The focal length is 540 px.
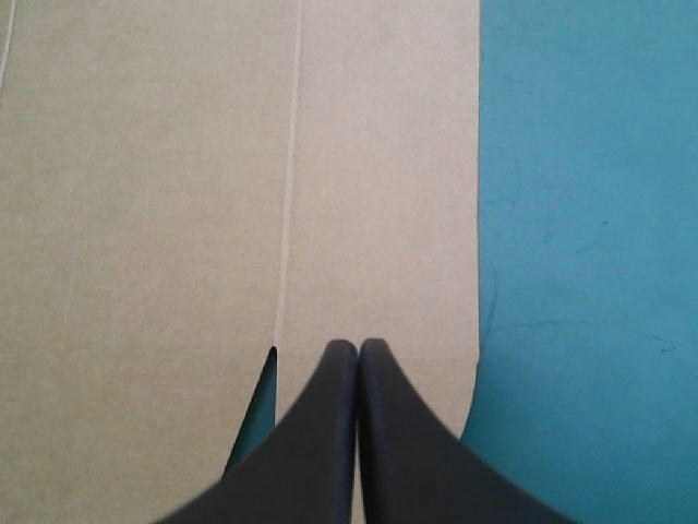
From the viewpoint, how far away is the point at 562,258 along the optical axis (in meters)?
0.261

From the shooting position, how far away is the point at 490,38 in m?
0.288

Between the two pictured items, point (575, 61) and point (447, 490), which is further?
point (575, 61)

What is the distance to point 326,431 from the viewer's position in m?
0.081

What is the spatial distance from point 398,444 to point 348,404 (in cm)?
1.6

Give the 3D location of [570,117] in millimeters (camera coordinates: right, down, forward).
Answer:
(112, -60, 274)

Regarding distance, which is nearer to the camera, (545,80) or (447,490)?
(447,490)

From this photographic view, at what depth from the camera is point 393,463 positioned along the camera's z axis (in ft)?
0.239

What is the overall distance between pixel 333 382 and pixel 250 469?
0.028 metres

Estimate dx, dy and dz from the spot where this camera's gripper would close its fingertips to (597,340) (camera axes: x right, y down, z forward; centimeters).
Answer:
(11.4, 1.6, 12.8)

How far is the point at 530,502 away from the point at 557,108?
0.812 ft

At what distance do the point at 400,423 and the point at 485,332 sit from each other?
0.183 metres

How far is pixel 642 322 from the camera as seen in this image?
0.819 feet

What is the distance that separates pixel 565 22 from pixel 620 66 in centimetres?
3.6

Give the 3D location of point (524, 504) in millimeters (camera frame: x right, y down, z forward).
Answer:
(21, 31, 63)

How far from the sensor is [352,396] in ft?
0.313

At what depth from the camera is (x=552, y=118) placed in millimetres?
275

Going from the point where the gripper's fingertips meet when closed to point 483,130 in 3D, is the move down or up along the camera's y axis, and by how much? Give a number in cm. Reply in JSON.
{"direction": "up", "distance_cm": 8.7}

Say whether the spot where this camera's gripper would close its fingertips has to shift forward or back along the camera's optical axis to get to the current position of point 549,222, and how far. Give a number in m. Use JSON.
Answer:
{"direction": "forward", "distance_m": 0.143}

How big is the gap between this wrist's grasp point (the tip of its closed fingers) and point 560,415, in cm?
16.1

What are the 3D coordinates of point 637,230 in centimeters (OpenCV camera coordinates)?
(13.8, -0.3, 25.8)

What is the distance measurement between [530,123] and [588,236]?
0.063 m

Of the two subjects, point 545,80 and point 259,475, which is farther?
point 545,80

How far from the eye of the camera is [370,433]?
0.285ft

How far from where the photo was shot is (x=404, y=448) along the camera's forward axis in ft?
0.252
